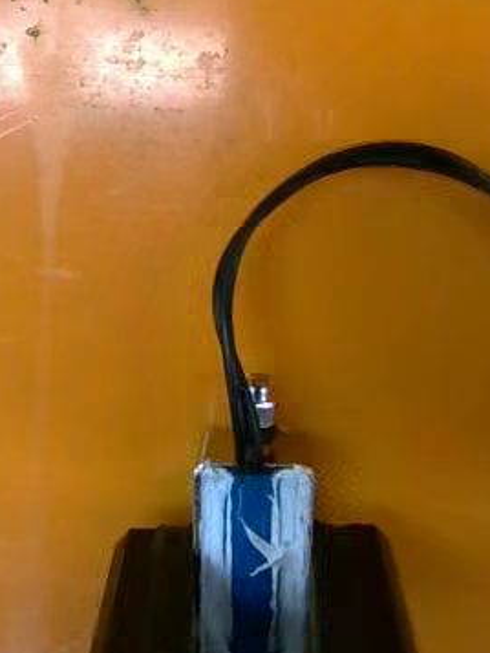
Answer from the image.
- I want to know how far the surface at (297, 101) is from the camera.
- Around 9.7 cm.
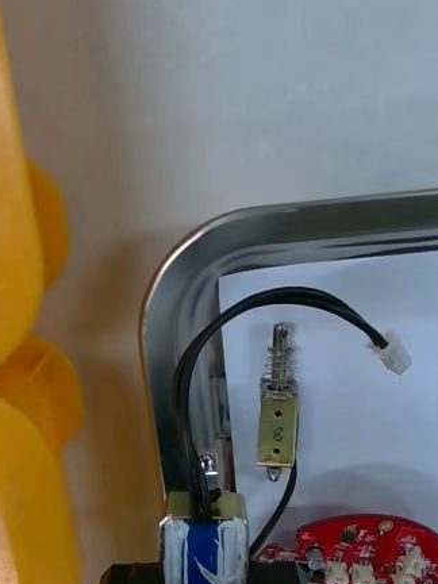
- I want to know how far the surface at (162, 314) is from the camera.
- Around 16.2 cm.
